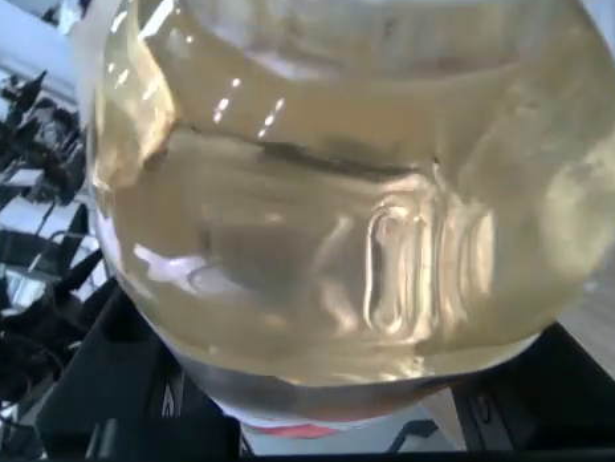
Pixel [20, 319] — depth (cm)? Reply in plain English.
Somewhere near 47.6 centimeters.
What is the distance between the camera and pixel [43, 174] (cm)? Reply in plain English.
131.3 centimeters, roughly.
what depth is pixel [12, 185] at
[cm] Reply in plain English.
Looks like 126.6 centimeters.
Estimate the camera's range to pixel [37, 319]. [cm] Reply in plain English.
48.4 centimeters from the camera.
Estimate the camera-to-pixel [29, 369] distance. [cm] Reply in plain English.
The camera is 45.7 centimeters from pixel [29, 369].
